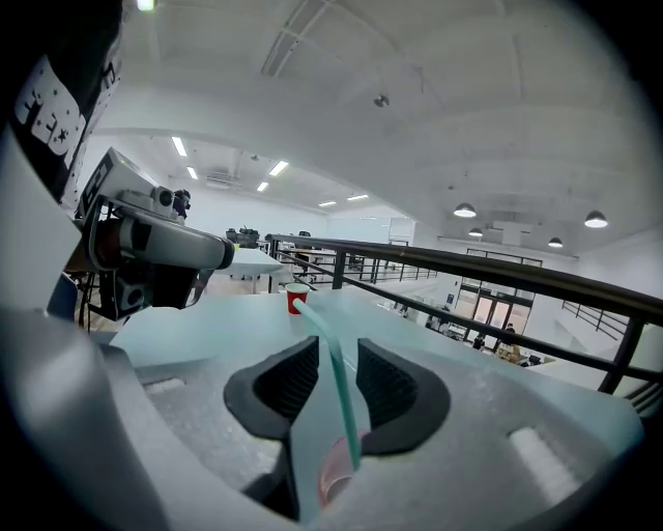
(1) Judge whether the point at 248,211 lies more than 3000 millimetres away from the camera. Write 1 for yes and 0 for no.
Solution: 1
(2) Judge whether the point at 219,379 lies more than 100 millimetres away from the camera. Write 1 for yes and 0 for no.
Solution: 1
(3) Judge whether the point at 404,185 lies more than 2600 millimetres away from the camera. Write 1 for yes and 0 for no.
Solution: 1
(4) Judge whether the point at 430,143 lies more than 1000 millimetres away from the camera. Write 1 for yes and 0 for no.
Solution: 1
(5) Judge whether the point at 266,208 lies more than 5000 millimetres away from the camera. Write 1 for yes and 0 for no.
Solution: 1
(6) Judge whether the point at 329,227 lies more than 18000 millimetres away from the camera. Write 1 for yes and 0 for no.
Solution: 0
